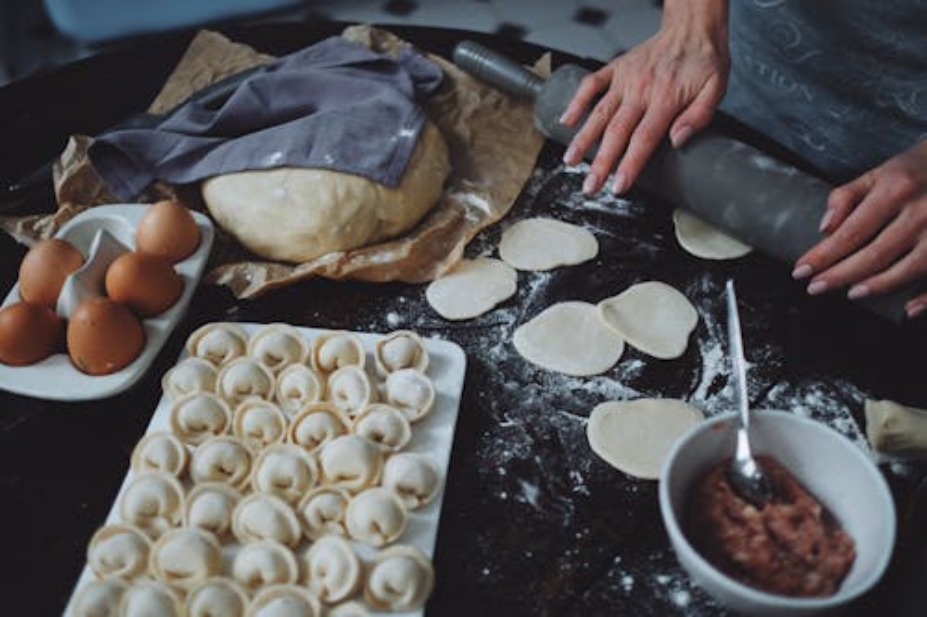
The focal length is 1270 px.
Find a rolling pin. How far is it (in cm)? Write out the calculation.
Location: (694, 171)
Edges: (457, 49), (920, 289)
Apparent size = √((920 − 457)² + (289 − 49)²) = 522 px
Actual size ≈ 36.9 cm
Depth = focal length × actual size / apparent size = 1270 × 36.9 / 522 = 89.8 cm
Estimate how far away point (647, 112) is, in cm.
92.3
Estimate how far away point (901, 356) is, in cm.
84.6
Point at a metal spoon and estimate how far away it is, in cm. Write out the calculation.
Location: (742, 454)
Edges: (729, 280), (753, 504)
Apparent size = √((753 − 729)² + (504 − 280)²) = 225 px
Actual size ≈ 12.9 cm
Depth = focal length × actual size / apparent size = 1270 × 12.9 / 225 = 72.8 cm
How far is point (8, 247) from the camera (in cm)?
90.6
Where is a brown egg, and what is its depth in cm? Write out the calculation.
Location: (104, 336)
Edges: (67, 341), (143, 330)
Apparent size = √((143 − 67)² + (341 − 330)²) = 77 px
Actual size ≈ 4.9 cm
Depth = focal length × actual size / apparent size = 1270 × 4.9 / 77 = 80.8 cm
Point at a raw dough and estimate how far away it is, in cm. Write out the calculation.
Location: (325, 204)
Edges: (217, 221), (442, 186)
Apparent size = √((442 − 217)² + (221 − 186)²) = 228 px
Actual size ≈ 16.5 cm
Depth = focal length × actual size / apparent size = 1270 × 16.5 / 228 = 91.9 cm
